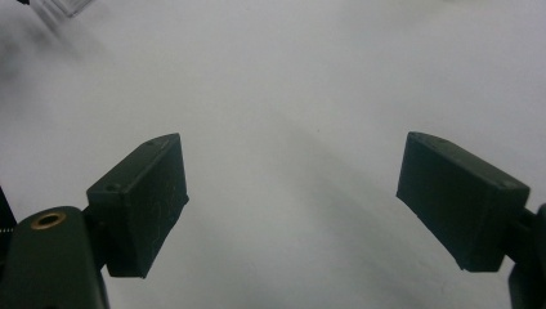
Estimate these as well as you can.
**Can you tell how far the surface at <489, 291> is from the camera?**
12.1 centimetres

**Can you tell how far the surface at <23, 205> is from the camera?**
21.2 centimetres

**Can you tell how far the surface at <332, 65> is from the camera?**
19.3 centimetres

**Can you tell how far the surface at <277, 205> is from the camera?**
16.1 centimetres

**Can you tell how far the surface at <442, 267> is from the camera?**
12.9 centimetres

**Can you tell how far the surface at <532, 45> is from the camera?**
16.3 centimetres

